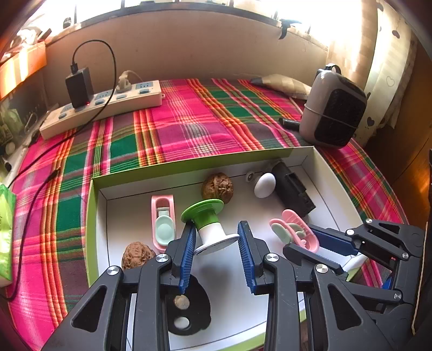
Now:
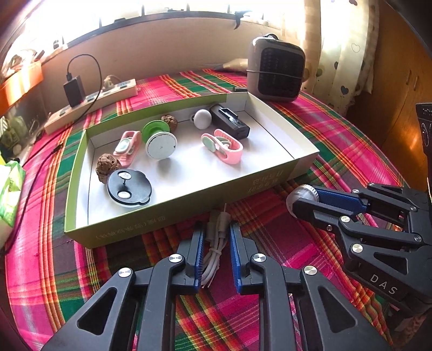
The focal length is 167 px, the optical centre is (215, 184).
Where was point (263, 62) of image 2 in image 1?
[330, 105]
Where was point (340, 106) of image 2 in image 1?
[363, 137]
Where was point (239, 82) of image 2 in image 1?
[282, 107]
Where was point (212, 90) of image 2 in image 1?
[256, 117]
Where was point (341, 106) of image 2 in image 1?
[363, 137]
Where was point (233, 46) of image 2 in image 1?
[273, 58]
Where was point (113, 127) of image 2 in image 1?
[134, 180]
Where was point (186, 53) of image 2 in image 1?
[221, 56]
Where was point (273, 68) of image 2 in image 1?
[335, 112]
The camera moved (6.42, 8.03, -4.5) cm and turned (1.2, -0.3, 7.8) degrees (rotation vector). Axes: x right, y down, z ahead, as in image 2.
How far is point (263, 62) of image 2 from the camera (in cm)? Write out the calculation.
Match in image 1: (330, 105)
Lens distortion: too large to triangulate
Depth by eye ≈ 22.3 cm
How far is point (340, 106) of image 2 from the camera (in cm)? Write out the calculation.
Match in image 1: (363, 137)
Lens distortion: too large to triangulate
Depth by eye ≈ 62.1 cm
